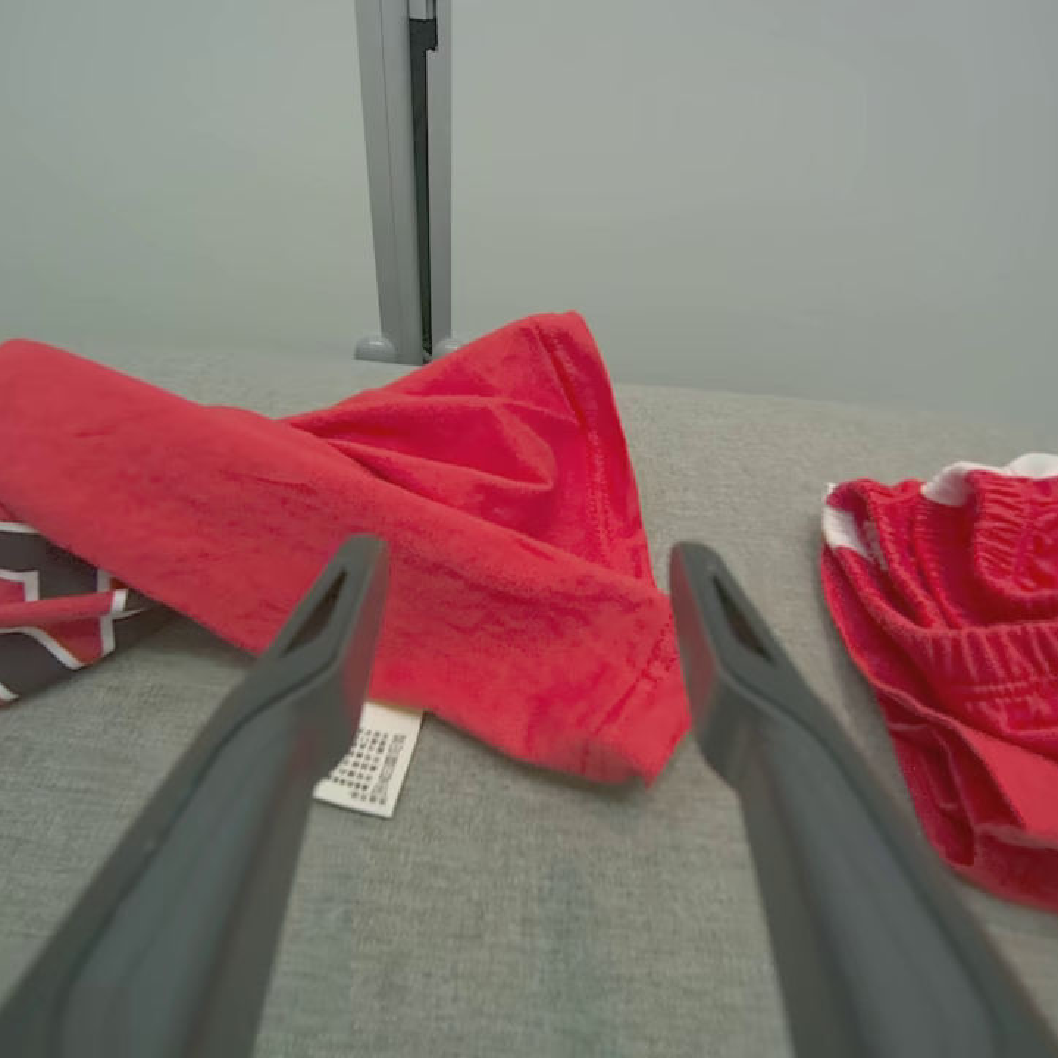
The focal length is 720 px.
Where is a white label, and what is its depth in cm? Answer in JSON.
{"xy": [359, 788], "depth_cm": 16.6}
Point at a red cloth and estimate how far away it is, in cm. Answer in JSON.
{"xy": [463, 460], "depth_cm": 21.9}
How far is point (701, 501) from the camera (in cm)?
27.3
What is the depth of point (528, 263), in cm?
60.3
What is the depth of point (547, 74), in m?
0.519
